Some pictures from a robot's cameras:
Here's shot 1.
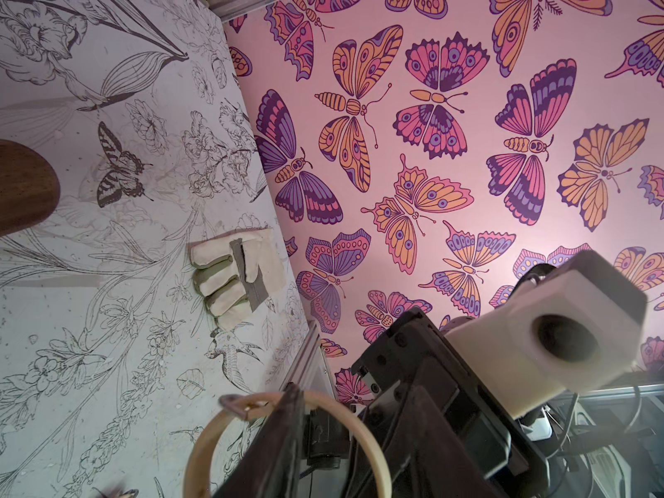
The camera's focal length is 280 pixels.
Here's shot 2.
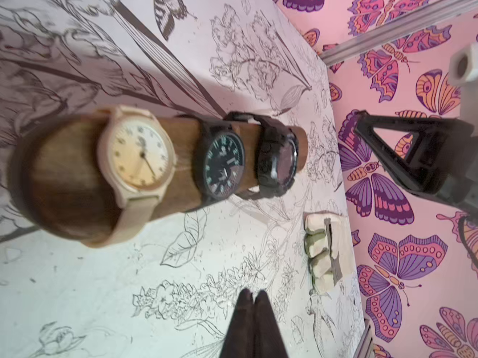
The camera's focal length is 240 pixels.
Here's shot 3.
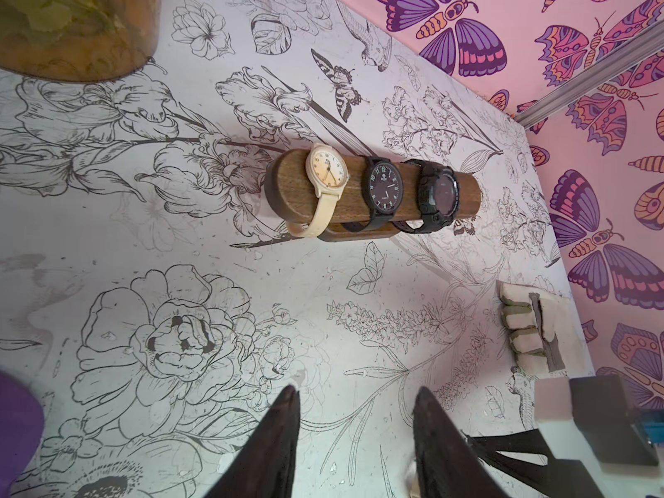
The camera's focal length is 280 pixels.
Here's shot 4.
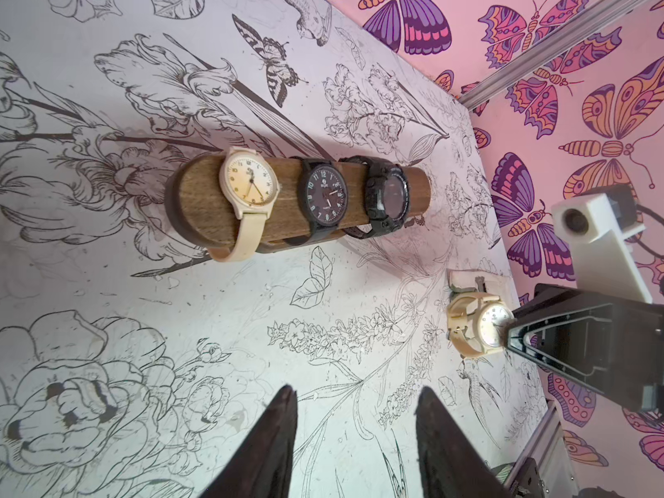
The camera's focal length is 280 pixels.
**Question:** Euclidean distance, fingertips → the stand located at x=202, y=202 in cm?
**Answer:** 12.0 cm, roughly.

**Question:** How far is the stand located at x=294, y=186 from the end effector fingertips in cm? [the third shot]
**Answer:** I'd put it at 13.6 cm.

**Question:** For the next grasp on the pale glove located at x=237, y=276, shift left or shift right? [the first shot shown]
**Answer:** Left!

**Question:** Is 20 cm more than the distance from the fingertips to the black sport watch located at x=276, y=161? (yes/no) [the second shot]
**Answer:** yes

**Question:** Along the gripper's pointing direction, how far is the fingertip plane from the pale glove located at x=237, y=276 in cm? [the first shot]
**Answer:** Roughly 33.7 cm ahead of the tips.

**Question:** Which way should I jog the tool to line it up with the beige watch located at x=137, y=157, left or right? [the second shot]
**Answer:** Pretty sure it's left.

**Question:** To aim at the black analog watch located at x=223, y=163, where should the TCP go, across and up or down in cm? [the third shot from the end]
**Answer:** Adjust 1.9 cm to the left and 2.2 cm up.

